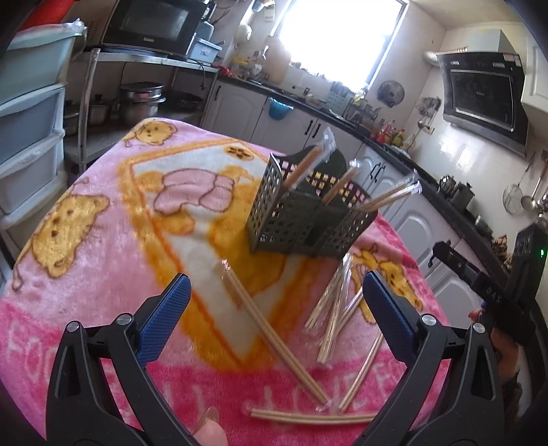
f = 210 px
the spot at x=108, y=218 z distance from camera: 0.23 meters
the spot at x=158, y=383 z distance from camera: 0.12 meters
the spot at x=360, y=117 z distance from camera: 1.78 meters
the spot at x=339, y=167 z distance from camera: 0.33 meters
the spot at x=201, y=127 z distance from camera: 1.50 meters
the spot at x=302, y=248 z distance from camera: 0.33 meters
